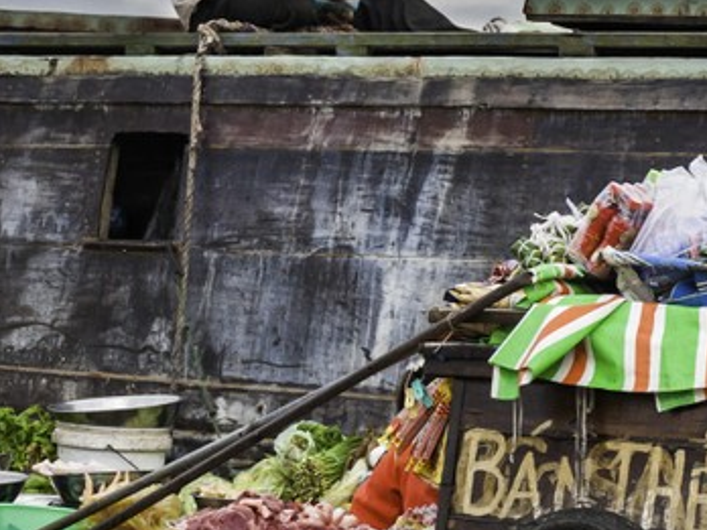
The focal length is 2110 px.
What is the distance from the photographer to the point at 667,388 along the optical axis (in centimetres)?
611

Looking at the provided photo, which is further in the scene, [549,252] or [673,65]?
[673,65]

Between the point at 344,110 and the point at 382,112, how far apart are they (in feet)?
0.56

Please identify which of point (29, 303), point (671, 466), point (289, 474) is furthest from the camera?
point (29, 303)

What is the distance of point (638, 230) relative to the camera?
21.8ft

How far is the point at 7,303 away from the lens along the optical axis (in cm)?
913

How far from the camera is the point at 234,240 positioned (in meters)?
8.71

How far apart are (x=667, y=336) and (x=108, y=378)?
3.30m

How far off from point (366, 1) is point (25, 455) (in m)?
2.59

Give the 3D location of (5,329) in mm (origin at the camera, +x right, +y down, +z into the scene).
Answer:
(-1514, 283, 9104)

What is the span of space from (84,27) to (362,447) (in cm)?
350

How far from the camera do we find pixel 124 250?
8.93m

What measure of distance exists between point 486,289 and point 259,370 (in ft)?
6.23

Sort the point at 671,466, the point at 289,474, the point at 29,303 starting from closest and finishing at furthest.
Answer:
the point at 671,466 → the point at 289,474 → the point at 29,303

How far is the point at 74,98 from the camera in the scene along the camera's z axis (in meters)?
9.15

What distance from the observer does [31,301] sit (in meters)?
9.07

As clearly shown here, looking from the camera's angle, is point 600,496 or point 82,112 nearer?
point 600,496

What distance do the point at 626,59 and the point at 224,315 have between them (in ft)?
6.32

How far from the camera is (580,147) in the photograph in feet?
26.9

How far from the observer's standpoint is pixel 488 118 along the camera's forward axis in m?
8.38

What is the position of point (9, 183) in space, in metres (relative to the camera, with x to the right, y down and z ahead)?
(-1.52, -0.36, 9.24)

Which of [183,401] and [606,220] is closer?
[606,220]

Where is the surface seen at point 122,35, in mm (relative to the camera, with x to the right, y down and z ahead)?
(-995, -992, 9074)
